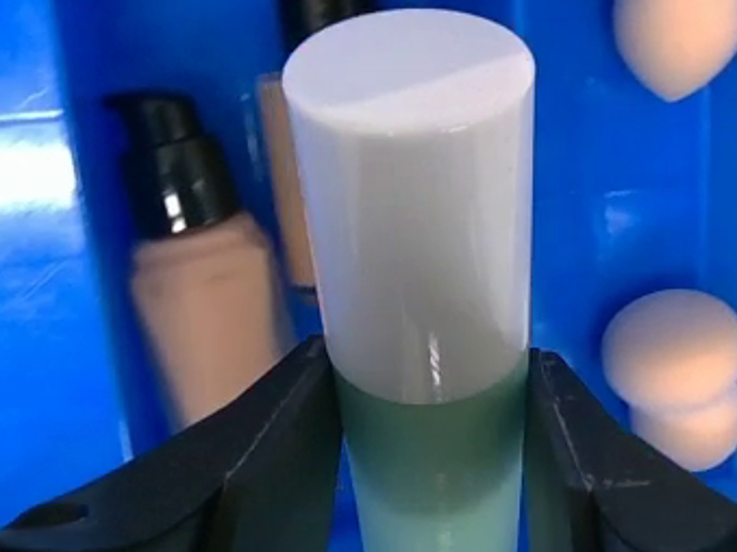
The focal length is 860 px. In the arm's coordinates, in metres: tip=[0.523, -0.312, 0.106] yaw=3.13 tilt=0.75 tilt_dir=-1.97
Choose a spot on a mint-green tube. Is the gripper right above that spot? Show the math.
Mint-green tube: pixel (414, 285)
Going straight down, the gripper lands at: (428, 364)
Offset right in the picture ≈ -0.013 m
Offset up in the picture ≈ 0.024 m
Picture right, in the arm's axes = (cos(yaw), sin(yaw)) = (cos(3.13), sin(3.13)) = (-1.000, 0.012)
Picture up, in the arm's axes = (-sin(yaw), cos(yaw)) = (-0.012, -1.000)
Move = offset right × picture right + offset up × picture up = -0.013 × (-1.000, 0.012) + 0.024 × (-0.012, -1.000) = (0.013, -0.024) m
New position = tip + move = (0.523, -0.312) + (0.013, -0.024) = (0.536, -0.336) m
Distance to move = √(0.013² + (-0.024)²) = 0.027 m
Lined up (within 0.02 m)? 0.027 ≥ 0.02, so no
